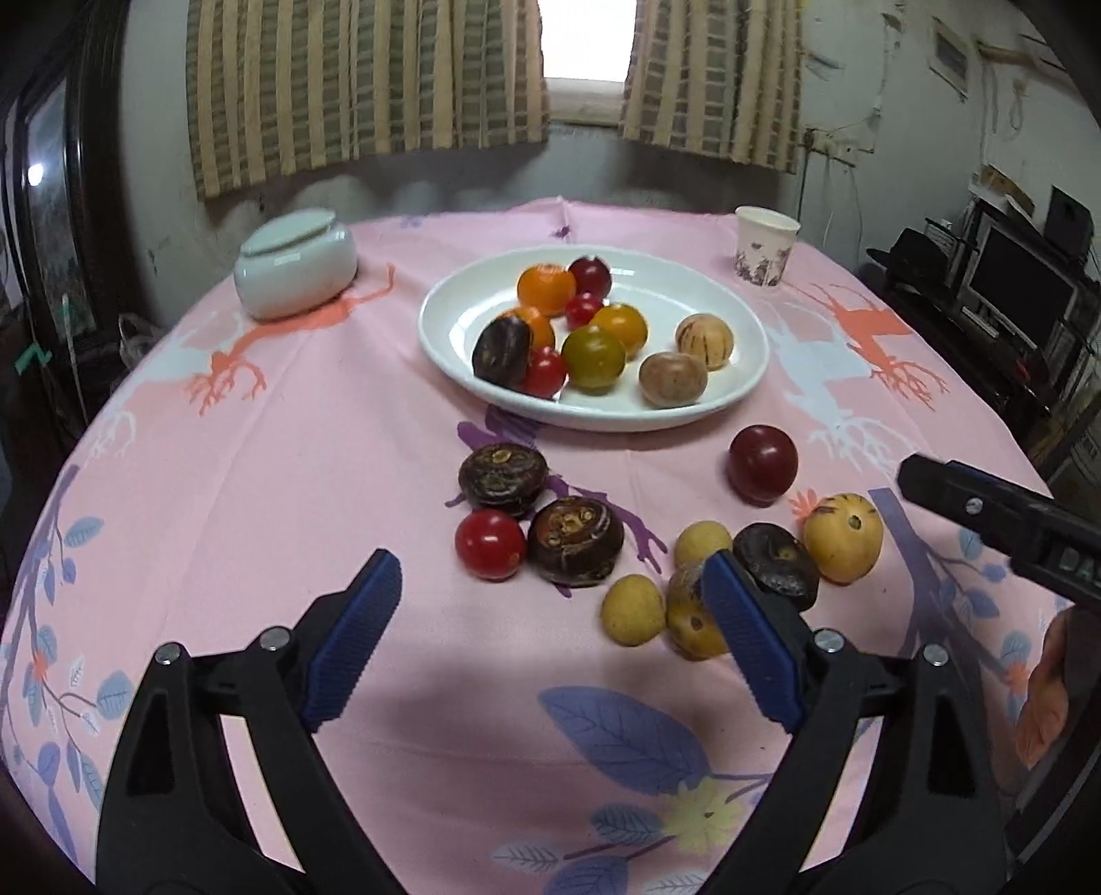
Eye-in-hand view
If the red tomato at (490, 545) were laid flat and centered on top of the white ceramic jar at (300, 259), would it overhang the edges? no
If the camera pans steadily, which direction, right or left, makes the white ceramic jar at (300, 259) drop out of view soonest? right
If a torch held at the camera lights two identical objects, which ends up lit more weakly, the white ceramic jar at (300, 259) or the red tomato at (490, 545)? the white ceramic jar
Comparing the red tomato at (490, 545) with the white ceramic jar at (300, 259), is it an error to call the red tomato at (490, 545) the smaller one? no
Were this image turned on its side clockwise, would the white ceramic jar at (300, 259) be shown below or above the red tomato at (490, 545)? above
